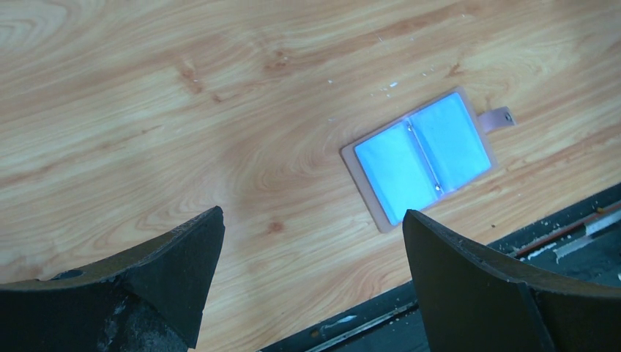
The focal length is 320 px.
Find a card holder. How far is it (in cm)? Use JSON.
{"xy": [425, 154], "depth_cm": 34.5}
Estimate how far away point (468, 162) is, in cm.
35.2
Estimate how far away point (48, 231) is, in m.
0.293
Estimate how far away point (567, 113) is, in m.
0.380
